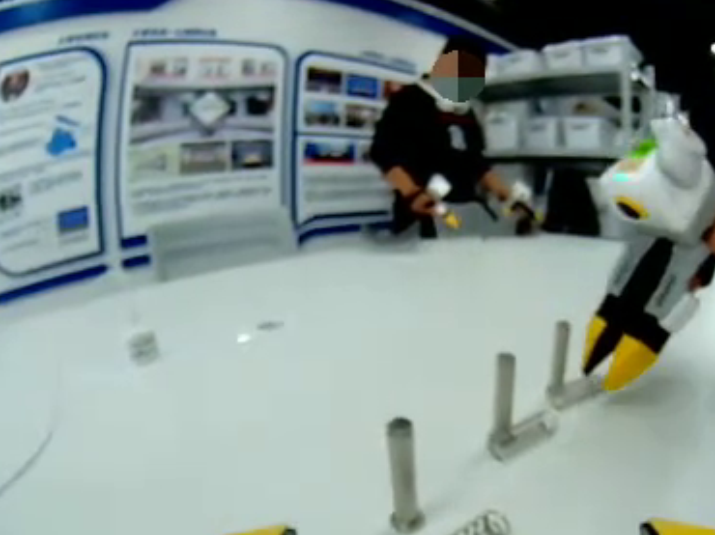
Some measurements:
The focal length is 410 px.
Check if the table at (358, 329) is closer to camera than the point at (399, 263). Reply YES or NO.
YES
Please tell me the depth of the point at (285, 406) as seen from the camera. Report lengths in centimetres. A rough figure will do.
30 cm
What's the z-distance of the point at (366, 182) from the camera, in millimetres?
2642 mm
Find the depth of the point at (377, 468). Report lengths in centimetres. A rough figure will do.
22 cm
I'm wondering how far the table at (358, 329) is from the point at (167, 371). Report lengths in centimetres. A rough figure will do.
23 cm
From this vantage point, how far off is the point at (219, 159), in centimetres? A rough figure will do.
209 cm
